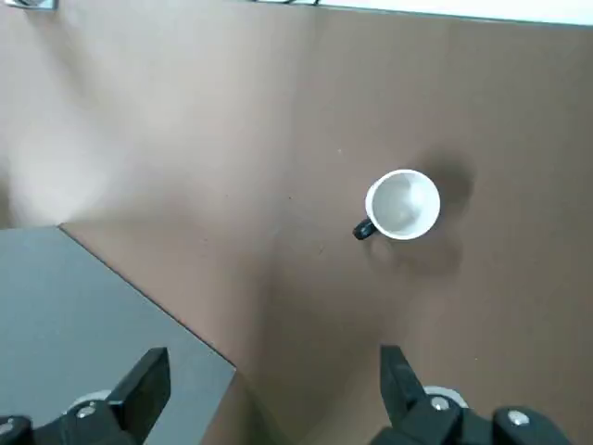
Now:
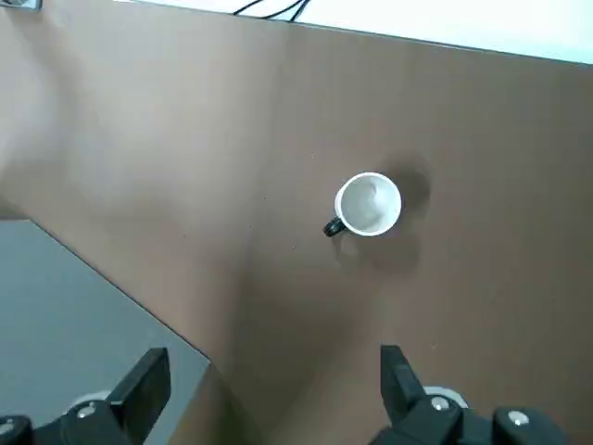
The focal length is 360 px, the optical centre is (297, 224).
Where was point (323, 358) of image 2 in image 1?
[355, 367]
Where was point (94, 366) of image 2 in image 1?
[114, 385]
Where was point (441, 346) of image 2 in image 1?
[484, 357]
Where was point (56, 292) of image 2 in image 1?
[79, 304]
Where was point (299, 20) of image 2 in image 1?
[323, 3]
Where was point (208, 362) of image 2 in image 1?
[235, 369]
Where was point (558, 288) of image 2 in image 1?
out of view
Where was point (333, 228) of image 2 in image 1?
[363, 231]
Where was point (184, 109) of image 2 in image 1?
[203, 107]
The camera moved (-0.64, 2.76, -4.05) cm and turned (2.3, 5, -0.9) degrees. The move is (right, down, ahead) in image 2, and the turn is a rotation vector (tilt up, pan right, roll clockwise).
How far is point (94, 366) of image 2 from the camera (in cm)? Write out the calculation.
Match in image 1: (114, 385)
Lens distortion: small
With the camera's turn undone = (114, 385) rotated by (-2.3, -5, 0.9) degrees = (65, 408)
Disparity in y = 408 - 366 = 42 px
Pixels from centre = 408 - 224 = 184 px
Depth = (focal length × move down - pixels from centre × move ahead) / disparity = (360 × 2.76 - 184 × (-4.05)) / 42 = (993.6 - (-745.2)) / 42 = 1738.8 / 42 = 41.4 cm
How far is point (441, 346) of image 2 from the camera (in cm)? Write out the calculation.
Match in image 1: (484, 357)
Lens distortion: small
With the camera's turn undone = (484, 357) rotated by (-2.3, -5, 0.9) degrees = (446, 371)
Disparity in y = 371 - 346 = 25 px
Pixels from centre = 371 - 224 = 147 px
Depth = (focal length × move down - pixels from centre × move ahead) / disparity = (360 × 2.76 - 147 × (-4.05)) / 25 = (993.6 - (-595.35)) / 25 = 1588.95 / 25 = 63.6 cm
